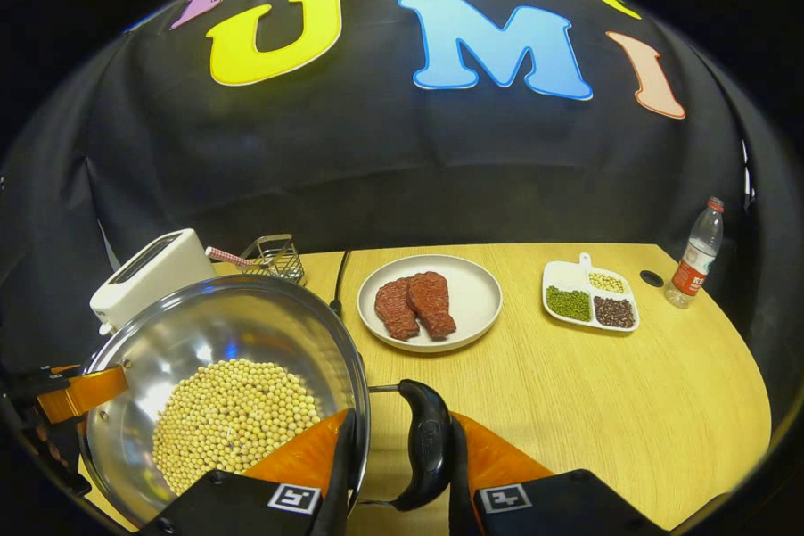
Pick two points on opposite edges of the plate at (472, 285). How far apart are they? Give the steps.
Physical span ≈ 21.0 cm
Edge pixels: (357, 303), (501, 303)
Span in pixels = 501 - 357 = 144 px
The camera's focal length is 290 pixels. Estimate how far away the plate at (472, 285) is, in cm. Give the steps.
Distance from the camera = focal length * physical span / span in pixels = 290 * 21.0 / 144 = 42.3 cm
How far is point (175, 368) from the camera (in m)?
0.201
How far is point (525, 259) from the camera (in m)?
0.512
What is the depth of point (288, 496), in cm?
5.8
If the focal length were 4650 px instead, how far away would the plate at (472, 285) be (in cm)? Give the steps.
Distance from the camera = focal length * physical span / span in pixels = 4650 * 21.0 / 144 = 678.1 cm
